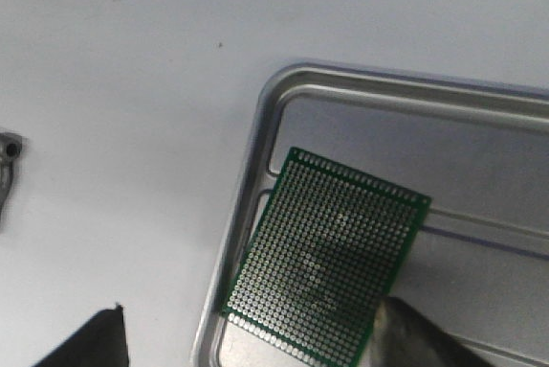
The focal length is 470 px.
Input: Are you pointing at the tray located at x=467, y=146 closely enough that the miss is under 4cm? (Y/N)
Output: N.
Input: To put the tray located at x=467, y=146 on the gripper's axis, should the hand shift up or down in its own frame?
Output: Up.
